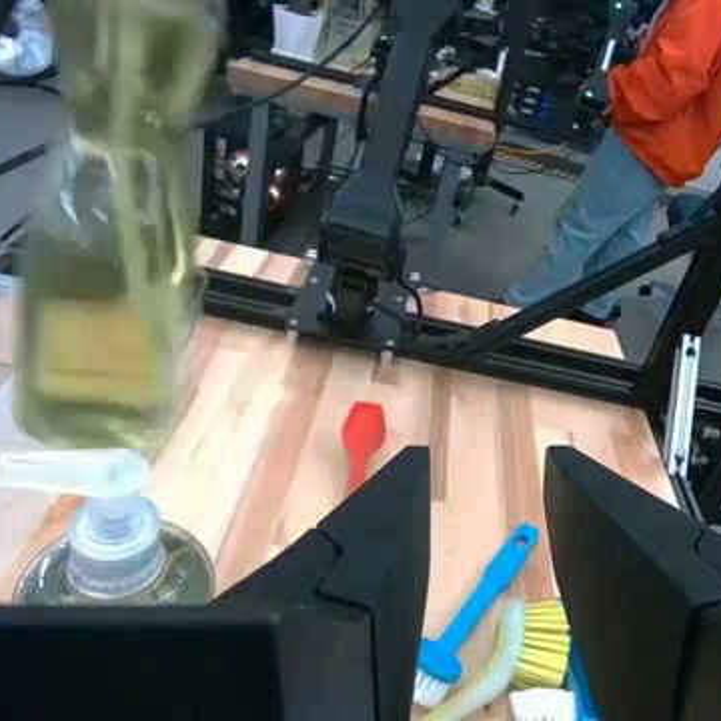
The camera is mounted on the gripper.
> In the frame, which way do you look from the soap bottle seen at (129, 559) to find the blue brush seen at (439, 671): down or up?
down
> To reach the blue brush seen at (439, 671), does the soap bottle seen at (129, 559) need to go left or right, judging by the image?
right
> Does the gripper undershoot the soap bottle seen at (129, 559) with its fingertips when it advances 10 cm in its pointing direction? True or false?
false
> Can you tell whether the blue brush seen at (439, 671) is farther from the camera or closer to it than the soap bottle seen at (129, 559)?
farther
